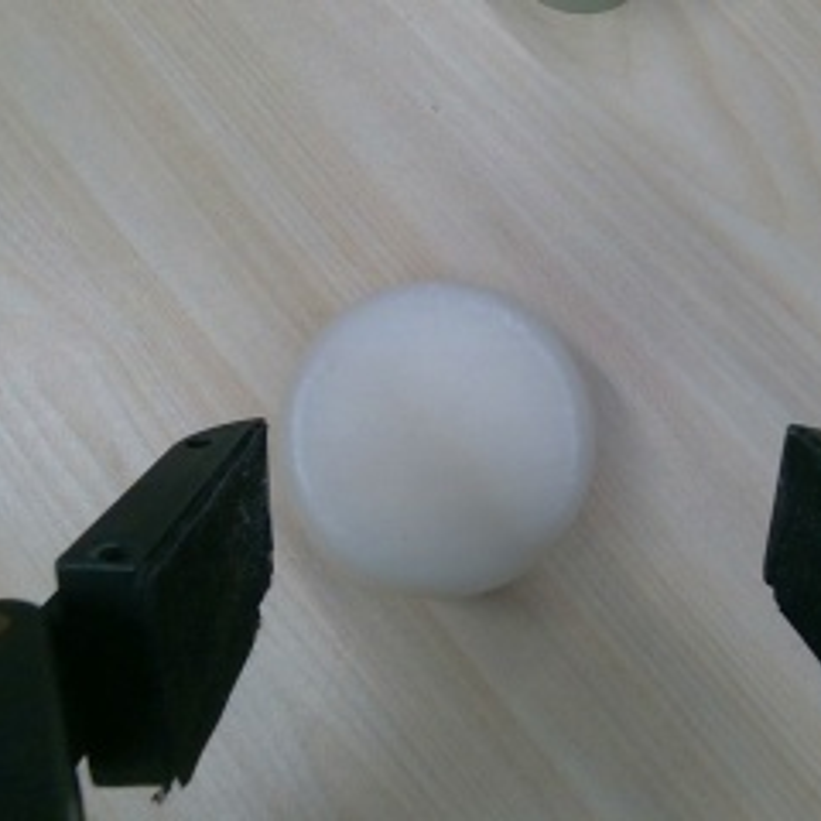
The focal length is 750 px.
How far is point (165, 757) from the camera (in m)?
0.069
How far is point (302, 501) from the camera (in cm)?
14.8
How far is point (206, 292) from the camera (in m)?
0.186
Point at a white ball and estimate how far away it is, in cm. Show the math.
Pixel: (439, 415)
Opposite edges: (441, 285), (441, 593)
Size in the image = 593 - 285 = 308 px
True size: about 6.2 cm
Depth = focal length * true size / size in the image = 750 * 6.2 / 308 = 15.1 cm
